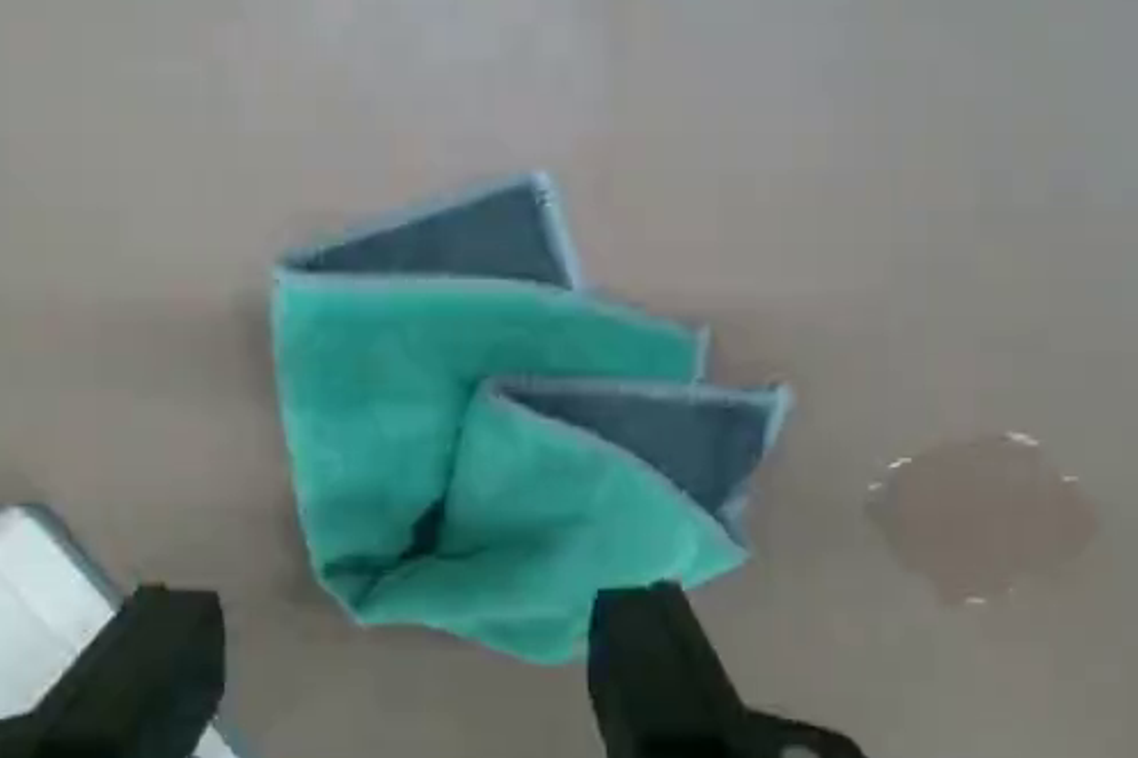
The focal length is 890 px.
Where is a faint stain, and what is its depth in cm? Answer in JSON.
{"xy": [981, 511], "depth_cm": 29.5}
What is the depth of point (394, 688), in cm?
30.8
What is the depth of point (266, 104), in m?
0.271
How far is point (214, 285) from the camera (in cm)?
28.1
